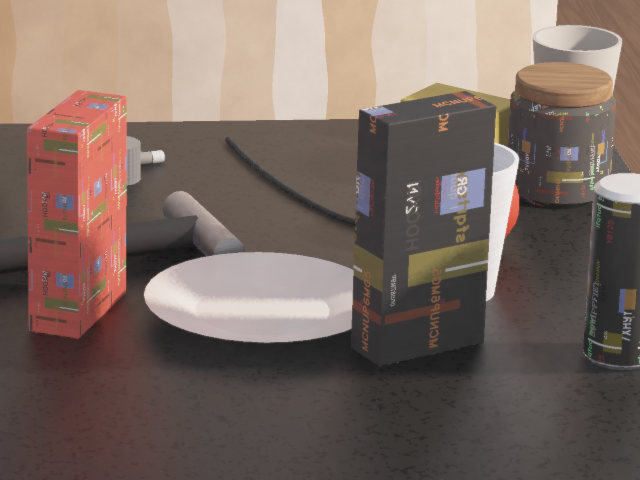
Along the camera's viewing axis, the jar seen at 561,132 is 7.7 feet out.
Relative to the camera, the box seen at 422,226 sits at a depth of 6.7 feet.
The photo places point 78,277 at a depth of 6.9 feet.
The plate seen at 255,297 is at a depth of 7.2 feet.
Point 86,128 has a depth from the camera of 6.8 feet.
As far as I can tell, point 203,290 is 7.2 feet from the camera.
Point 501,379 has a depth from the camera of 6.8 feet.
